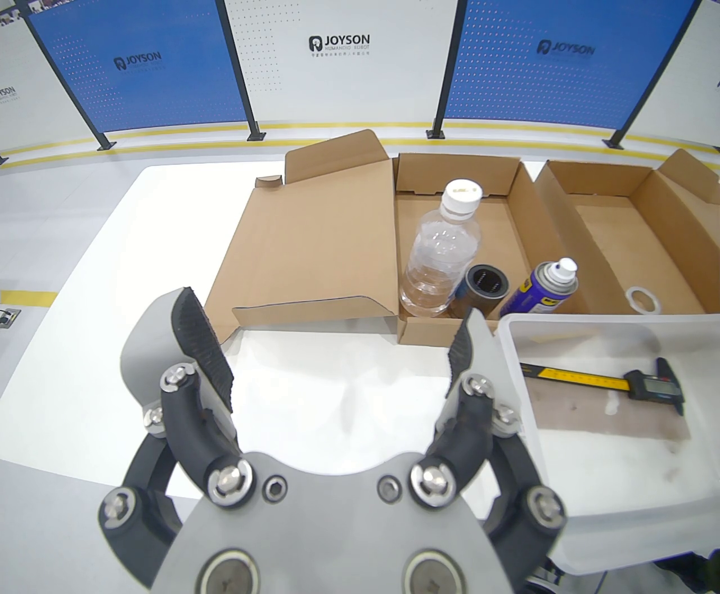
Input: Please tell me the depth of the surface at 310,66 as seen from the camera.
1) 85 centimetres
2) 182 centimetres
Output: 2)
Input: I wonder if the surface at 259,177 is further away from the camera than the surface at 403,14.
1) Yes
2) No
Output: 2)
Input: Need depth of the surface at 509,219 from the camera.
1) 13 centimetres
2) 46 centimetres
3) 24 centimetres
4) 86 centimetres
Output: 2)
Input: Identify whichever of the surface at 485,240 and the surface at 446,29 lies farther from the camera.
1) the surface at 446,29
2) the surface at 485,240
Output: 1)
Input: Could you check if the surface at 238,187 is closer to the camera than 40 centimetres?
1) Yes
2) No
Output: 2)
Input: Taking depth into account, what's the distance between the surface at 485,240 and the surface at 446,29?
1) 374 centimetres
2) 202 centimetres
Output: 2)
